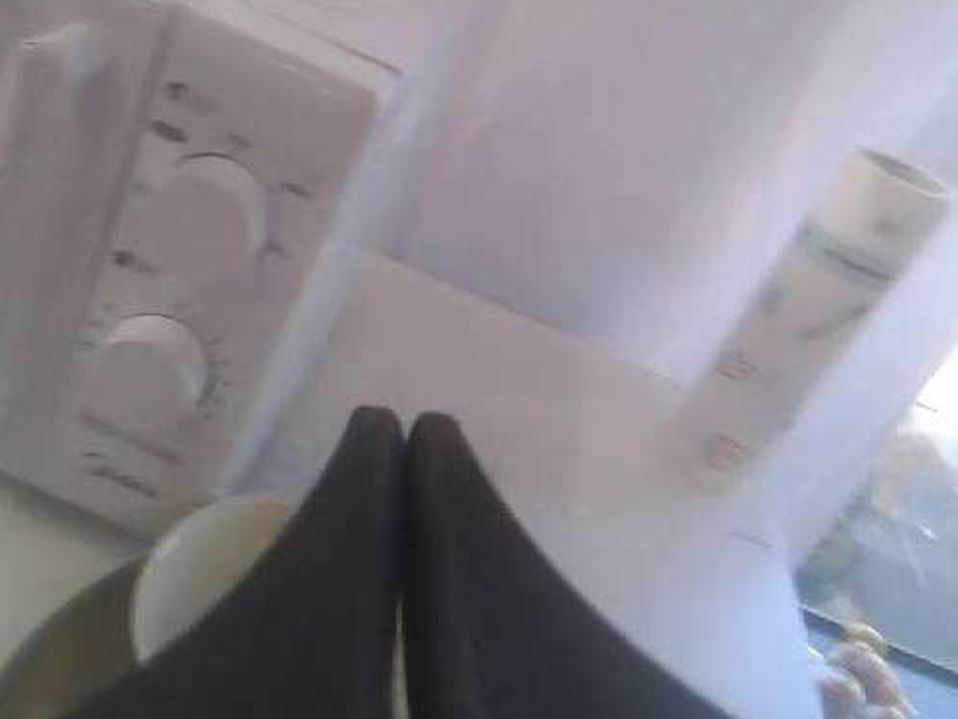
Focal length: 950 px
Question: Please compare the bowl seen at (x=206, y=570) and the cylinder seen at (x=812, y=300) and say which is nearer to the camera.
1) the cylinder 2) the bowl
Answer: 2)

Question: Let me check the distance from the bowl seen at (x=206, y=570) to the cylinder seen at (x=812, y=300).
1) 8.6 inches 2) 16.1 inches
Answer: 2)

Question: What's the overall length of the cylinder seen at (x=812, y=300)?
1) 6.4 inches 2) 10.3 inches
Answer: 2)

